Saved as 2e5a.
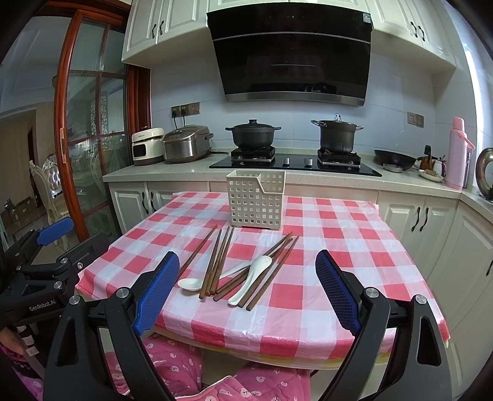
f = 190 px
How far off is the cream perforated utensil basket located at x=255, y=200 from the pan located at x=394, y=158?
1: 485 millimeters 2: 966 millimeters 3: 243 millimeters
2

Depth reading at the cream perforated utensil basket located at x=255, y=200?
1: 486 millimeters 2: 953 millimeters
1

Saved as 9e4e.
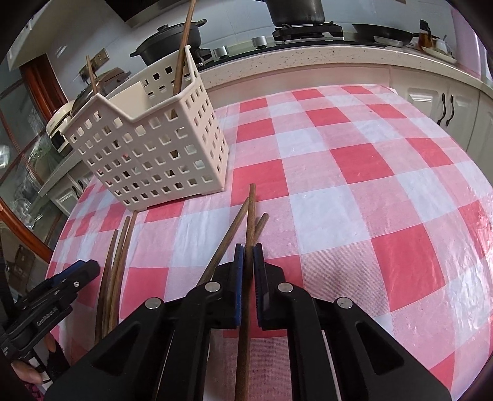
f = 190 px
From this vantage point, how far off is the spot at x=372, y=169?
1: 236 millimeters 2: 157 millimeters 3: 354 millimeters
2

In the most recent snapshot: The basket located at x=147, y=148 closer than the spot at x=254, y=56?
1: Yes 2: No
1

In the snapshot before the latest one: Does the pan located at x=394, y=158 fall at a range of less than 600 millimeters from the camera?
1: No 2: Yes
1

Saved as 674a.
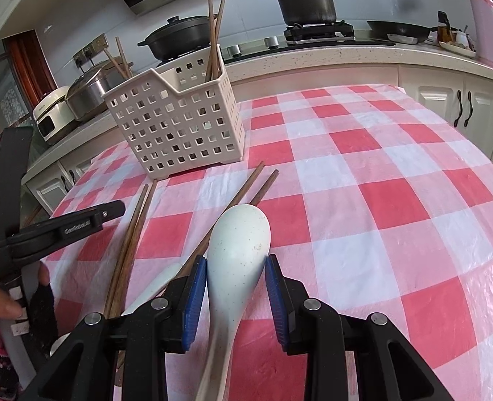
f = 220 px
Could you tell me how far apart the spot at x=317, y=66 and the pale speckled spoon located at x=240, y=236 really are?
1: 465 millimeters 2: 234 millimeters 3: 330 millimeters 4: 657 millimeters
1

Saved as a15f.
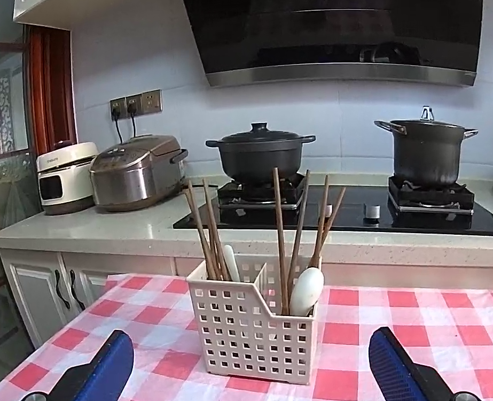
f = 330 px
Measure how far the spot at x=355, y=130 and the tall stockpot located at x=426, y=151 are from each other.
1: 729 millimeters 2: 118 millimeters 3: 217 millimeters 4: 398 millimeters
4

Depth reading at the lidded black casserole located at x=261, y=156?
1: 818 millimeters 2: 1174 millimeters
1

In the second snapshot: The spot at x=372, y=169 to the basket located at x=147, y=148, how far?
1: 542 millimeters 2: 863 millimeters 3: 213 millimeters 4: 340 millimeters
3

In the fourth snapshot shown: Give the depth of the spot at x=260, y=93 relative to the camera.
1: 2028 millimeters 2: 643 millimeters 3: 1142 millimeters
3

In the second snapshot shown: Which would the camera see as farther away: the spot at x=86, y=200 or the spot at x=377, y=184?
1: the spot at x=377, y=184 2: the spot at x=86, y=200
2

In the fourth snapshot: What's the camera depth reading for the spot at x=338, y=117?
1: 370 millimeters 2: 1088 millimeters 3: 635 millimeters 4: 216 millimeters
2

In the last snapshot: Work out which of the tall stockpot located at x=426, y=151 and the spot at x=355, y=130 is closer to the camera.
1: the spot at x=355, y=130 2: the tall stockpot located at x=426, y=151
2

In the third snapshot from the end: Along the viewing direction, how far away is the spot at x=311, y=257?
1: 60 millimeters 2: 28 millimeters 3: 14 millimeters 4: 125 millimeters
4

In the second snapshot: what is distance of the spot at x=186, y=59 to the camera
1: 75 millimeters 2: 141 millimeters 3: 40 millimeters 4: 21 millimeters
2

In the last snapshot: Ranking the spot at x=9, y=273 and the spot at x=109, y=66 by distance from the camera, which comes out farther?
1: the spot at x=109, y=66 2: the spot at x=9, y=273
1

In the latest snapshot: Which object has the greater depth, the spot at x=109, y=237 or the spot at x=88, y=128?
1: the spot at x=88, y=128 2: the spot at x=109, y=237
1

